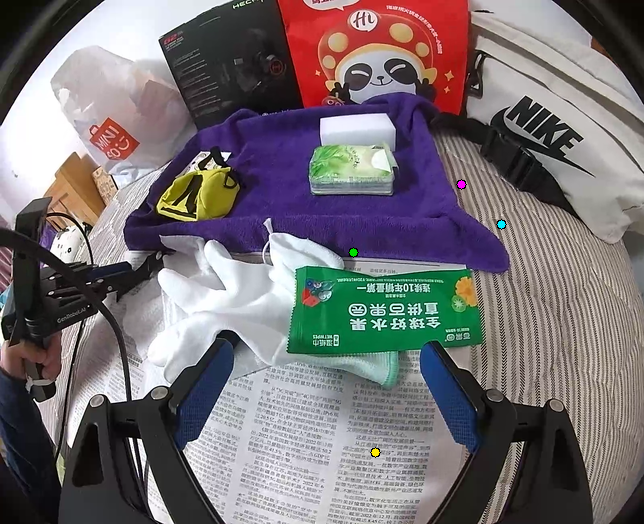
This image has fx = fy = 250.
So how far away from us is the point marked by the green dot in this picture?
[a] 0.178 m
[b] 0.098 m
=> a
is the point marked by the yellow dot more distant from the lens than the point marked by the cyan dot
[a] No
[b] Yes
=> a
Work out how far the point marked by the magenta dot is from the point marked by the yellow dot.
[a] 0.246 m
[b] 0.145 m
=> a
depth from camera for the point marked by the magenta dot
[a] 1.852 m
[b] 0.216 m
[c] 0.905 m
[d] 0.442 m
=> b
